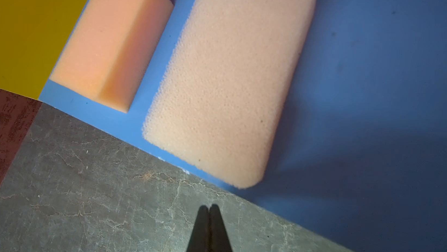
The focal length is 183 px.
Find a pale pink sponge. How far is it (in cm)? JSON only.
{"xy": [230, 75], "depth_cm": 9.5}
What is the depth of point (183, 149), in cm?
9.5
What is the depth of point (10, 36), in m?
0.184
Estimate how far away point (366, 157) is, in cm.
8.7
